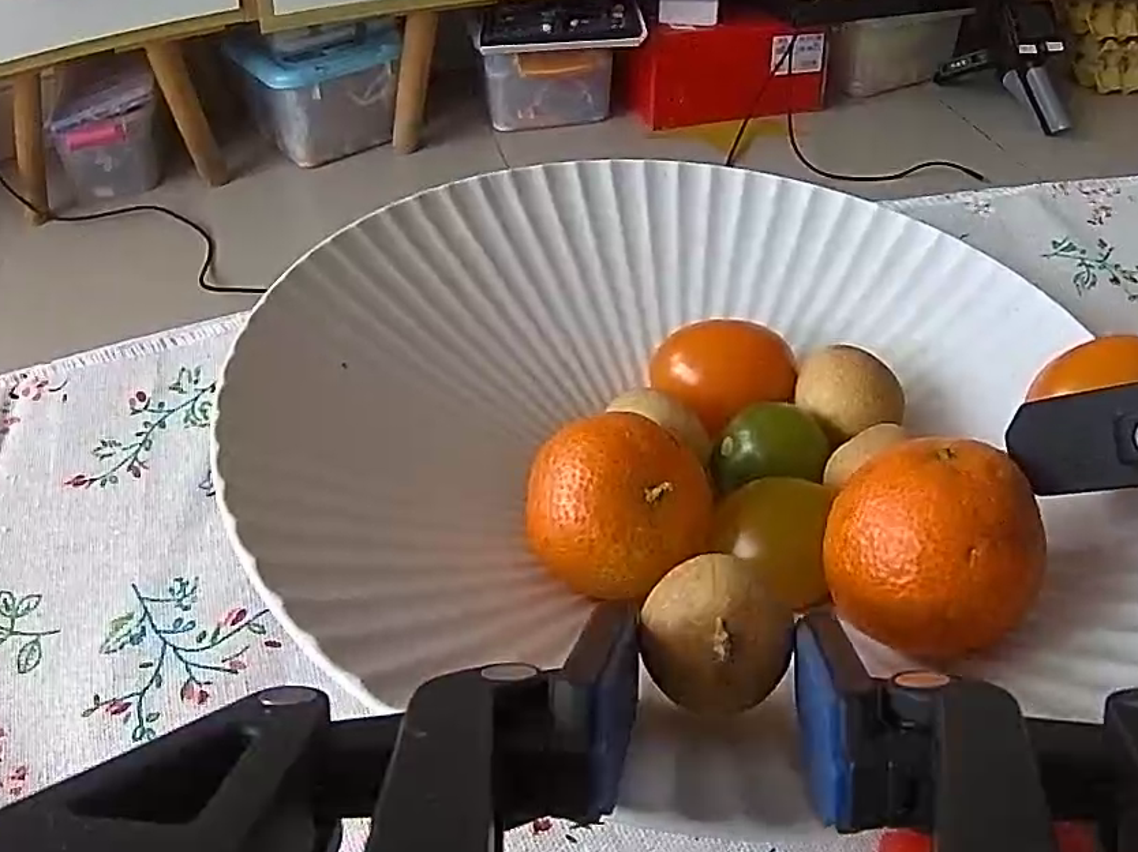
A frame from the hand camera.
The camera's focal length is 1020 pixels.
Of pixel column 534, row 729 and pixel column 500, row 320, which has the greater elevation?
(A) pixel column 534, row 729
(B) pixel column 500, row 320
(A)
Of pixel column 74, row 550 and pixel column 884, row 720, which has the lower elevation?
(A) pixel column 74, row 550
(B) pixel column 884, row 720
(A)
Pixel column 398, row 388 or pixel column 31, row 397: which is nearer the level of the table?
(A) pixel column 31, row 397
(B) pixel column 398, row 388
(A)
